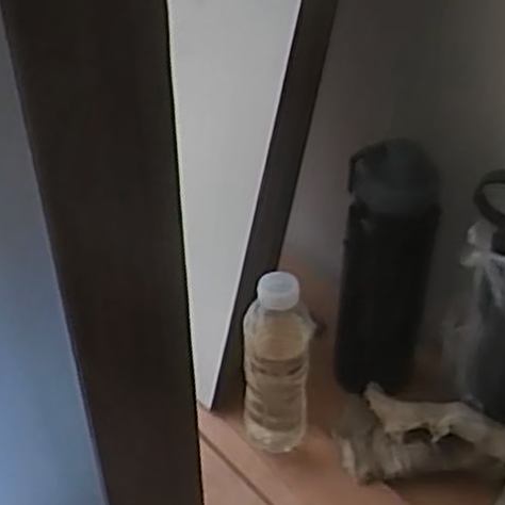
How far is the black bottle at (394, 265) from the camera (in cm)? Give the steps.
Edges: (407, 139), (388, 392)
Physical size ≈ 22.8 cm
Apparent size = √((407 − 388)² + (392 − 139)²) = 254 px
Focal length ≈ 810 px
Distance from the camera = focal length × physical size / apparent size = 810 × 22.8 / 254 = 72.7 cm
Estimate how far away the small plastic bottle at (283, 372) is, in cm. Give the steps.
Edges: (279, 270), (279, 452)
Physical size ≈ 15.6 cm
Apparent size = 452 − 270 = 182 px
Distance from the camera = focal length × physical size / apparent size = 810 × 15.6 / 182 = 69.4 cm
